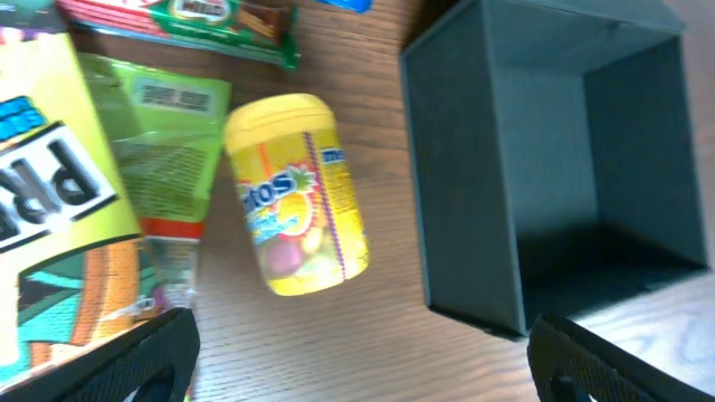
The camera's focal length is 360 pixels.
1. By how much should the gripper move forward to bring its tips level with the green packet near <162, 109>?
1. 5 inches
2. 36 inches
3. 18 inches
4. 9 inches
1.
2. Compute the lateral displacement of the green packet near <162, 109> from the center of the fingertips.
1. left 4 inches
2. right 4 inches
1.
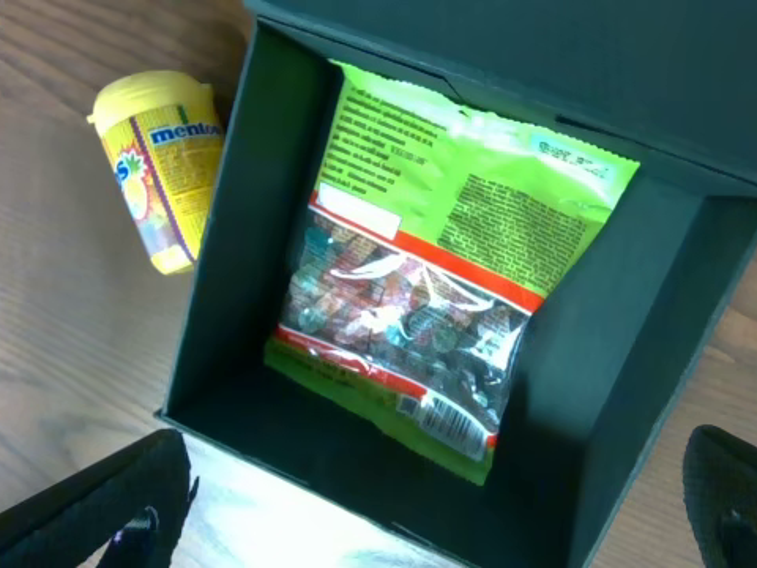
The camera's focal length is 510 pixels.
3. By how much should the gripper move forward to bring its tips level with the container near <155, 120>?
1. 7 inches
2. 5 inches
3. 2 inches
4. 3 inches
1.
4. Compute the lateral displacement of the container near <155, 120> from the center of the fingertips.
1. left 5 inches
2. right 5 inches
1.
